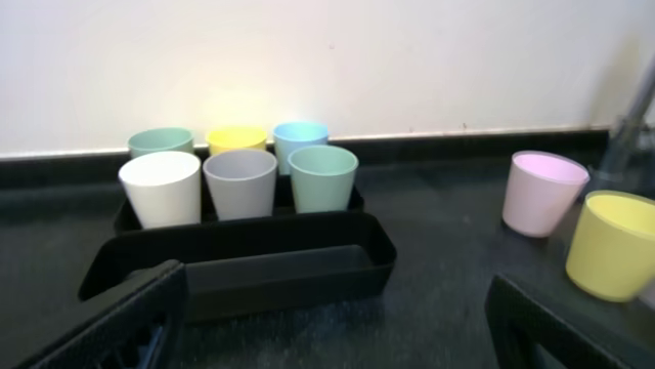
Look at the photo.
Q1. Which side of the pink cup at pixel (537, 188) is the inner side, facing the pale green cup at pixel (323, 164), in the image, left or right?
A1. left

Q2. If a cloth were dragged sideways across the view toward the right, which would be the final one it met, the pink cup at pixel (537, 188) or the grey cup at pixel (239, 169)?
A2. the pink cup

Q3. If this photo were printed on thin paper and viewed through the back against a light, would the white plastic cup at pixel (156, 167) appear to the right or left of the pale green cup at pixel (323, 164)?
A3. right

